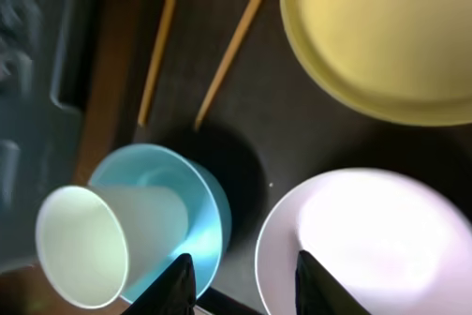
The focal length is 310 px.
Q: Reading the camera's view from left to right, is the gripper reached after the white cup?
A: yes
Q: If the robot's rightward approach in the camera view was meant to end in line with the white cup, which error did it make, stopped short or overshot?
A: overshot
